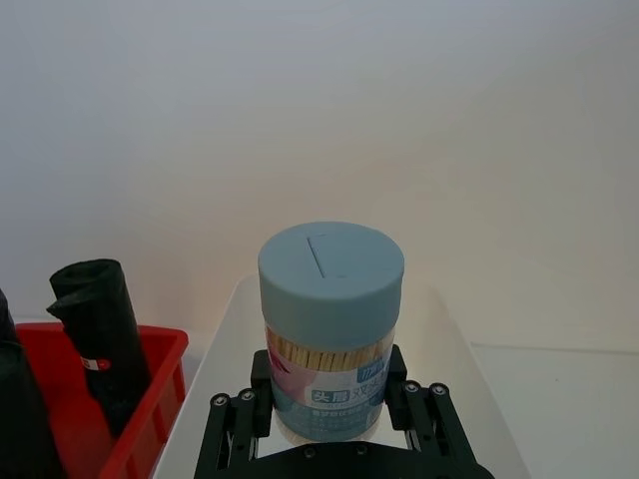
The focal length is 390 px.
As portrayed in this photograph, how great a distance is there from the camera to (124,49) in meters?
0.364

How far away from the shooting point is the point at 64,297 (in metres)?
0.275

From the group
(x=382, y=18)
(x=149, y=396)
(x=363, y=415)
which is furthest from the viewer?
(x=382, y=18)

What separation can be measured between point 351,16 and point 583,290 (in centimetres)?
37.9

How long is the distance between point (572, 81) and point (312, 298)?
0.372 meters

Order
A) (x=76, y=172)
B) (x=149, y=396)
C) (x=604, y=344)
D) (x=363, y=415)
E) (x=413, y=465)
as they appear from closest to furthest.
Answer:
(x=413, y=465), (x=363, y=415), (x=149, y=396), (x=76, y=172), (x=604, y=344)

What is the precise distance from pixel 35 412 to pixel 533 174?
43.7 cm

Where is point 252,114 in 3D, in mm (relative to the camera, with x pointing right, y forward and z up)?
(-64, 380, 122)

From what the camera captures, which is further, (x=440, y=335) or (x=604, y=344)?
(x=604, y=344)

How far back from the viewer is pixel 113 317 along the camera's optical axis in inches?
11.59

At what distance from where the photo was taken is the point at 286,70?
1.187ft

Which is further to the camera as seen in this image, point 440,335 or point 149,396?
point 440,335

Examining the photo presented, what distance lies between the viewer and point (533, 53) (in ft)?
1.121

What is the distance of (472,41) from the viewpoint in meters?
0.341

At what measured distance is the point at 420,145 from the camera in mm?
381

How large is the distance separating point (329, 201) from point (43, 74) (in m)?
0.306

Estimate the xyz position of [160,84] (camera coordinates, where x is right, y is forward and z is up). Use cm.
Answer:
(-15.1, 37.5, 14.9)

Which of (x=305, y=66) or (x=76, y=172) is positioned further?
(x=76, y=172)

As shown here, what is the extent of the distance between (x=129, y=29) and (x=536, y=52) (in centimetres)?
36.6

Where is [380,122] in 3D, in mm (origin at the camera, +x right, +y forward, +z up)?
(60, 375, 113)

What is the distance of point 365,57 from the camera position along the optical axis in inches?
13.89

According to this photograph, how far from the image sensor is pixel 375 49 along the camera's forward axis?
35.0 cm

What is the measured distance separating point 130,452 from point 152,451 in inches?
2.43
